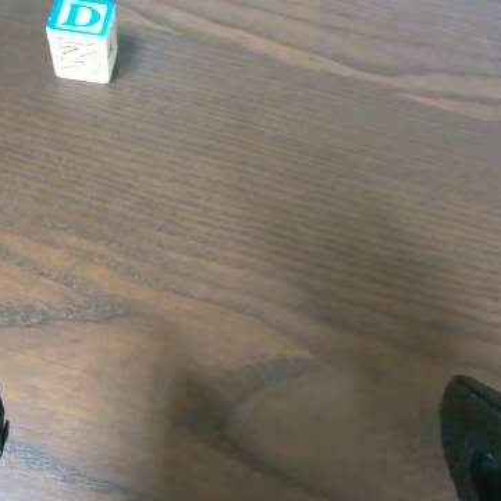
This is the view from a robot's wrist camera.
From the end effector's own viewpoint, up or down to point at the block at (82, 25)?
Up
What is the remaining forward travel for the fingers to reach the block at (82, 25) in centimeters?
17.7cm
